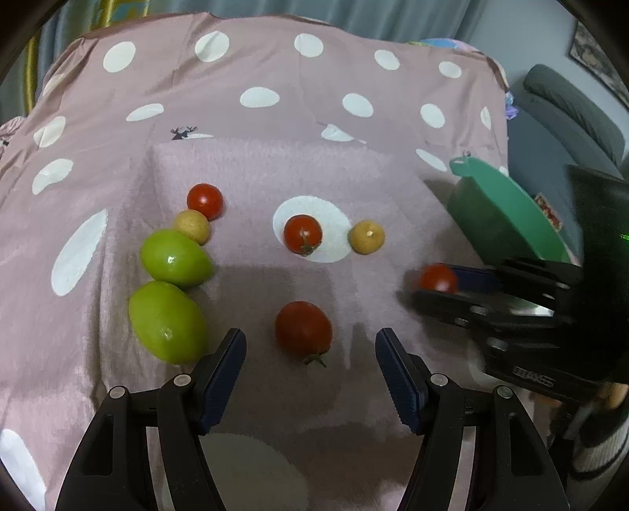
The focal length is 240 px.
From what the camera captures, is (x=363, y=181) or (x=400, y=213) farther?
(x=363, y=181)

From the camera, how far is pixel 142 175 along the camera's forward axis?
0.15 meters

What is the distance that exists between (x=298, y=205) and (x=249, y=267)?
0.253 feet

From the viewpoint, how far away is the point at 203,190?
159 millimetres

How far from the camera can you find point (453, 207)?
0.746 ft

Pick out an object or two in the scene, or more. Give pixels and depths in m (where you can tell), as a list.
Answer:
- green bowl (499,216): 0.158 m
- grey chair (566,114)
- pink polka-dot cloth (256,51)

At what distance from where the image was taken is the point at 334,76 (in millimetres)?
386

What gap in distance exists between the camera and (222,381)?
0.259ft

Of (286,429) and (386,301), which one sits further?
(386,301)

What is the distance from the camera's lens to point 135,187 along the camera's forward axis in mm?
140

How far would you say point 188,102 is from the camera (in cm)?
30.2

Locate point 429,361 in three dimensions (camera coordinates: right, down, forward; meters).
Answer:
(0.080, 0.064, 0.145)

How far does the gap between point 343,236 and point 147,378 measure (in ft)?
0.57

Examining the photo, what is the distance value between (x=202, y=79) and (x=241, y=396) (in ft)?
1.60

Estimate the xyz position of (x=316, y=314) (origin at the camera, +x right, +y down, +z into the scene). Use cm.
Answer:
(0.2, 2.4, 12.4)

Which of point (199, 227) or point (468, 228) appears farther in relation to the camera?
point (468, 228)

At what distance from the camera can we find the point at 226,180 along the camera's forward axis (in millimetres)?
193

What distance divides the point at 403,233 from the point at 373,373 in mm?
127
